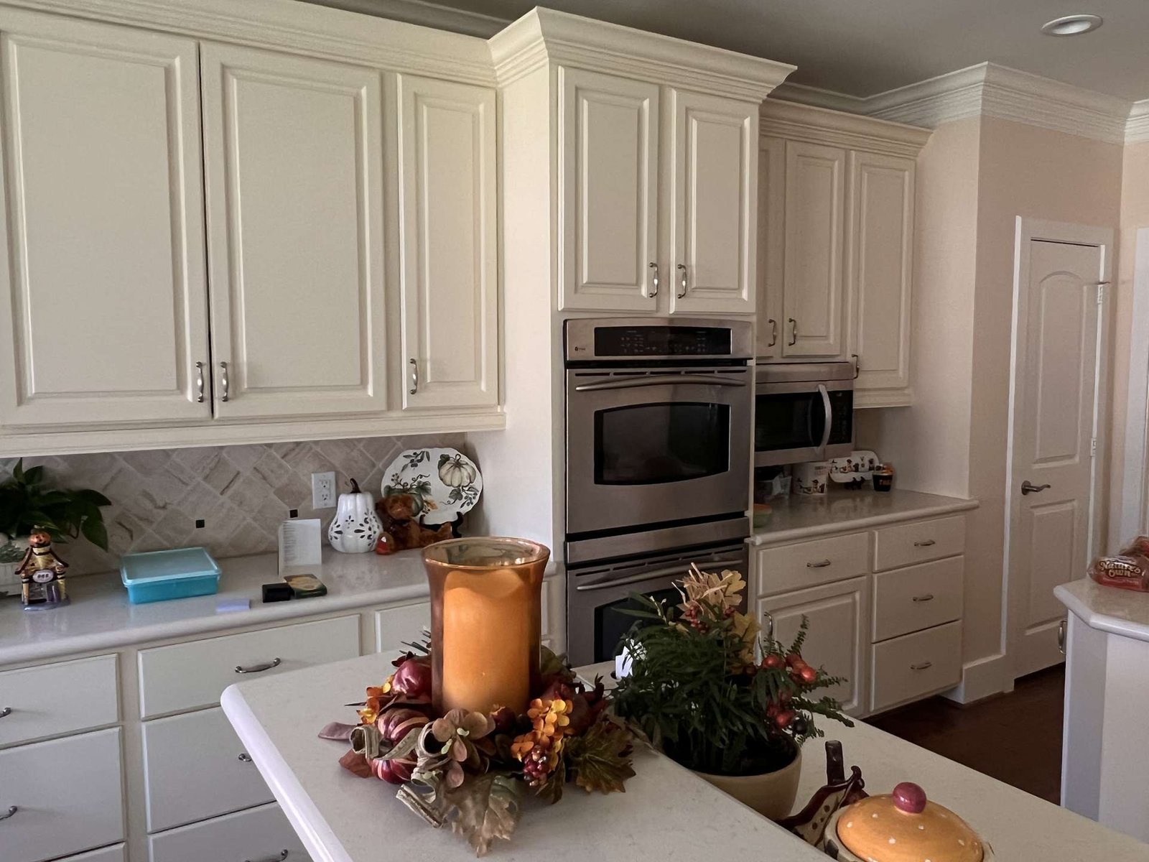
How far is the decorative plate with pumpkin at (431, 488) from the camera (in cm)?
288.3
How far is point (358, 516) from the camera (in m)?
2.740
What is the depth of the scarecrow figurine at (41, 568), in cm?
215.0
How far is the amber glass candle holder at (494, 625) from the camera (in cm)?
93.2
